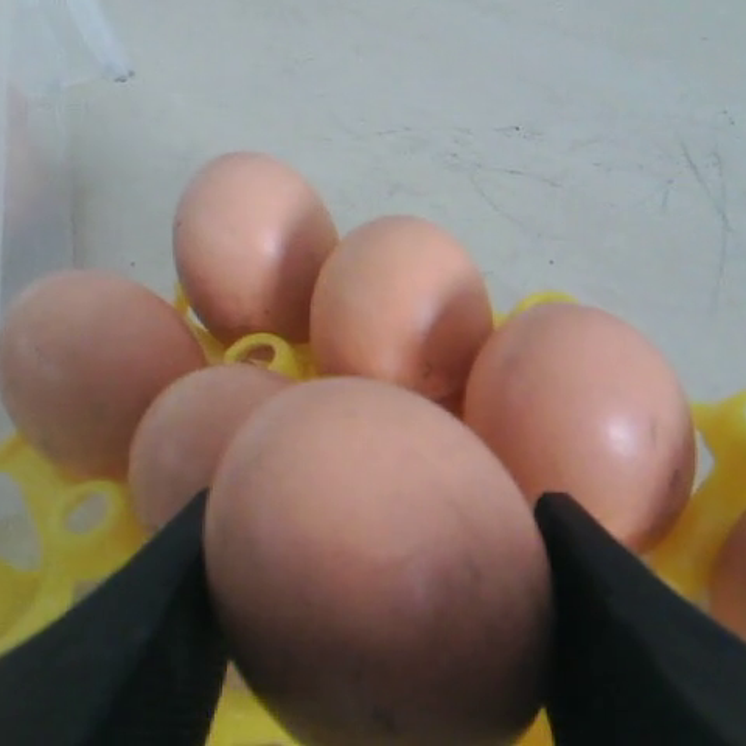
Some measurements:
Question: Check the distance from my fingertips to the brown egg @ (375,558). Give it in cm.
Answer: around 4.1 centimetres

